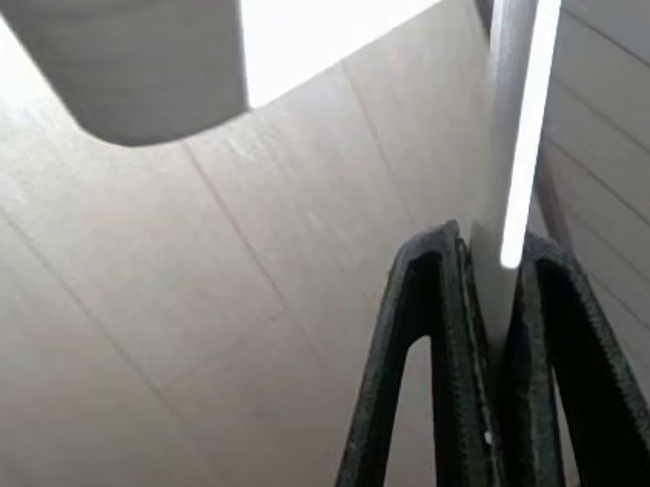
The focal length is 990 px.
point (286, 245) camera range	120.2 cm.
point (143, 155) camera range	109.1 cm.
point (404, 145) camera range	118.0 cm.
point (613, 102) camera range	98.3 cm.
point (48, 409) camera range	122.7 cm.
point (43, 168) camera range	106.3 cm.
